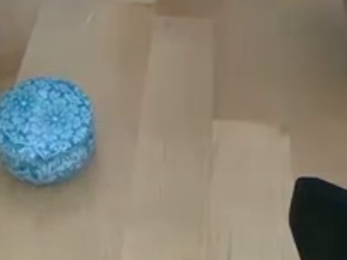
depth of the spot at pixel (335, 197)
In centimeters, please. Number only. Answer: 10.2
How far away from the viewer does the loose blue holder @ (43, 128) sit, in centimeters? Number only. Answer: 31.1
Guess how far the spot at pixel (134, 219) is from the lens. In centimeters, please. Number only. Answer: 32.4
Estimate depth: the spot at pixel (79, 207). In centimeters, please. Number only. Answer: 32.7
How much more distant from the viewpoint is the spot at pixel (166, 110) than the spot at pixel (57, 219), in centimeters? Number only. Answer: 5.5
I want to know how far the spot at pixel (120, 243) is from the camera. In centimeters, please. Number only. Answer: 31.5
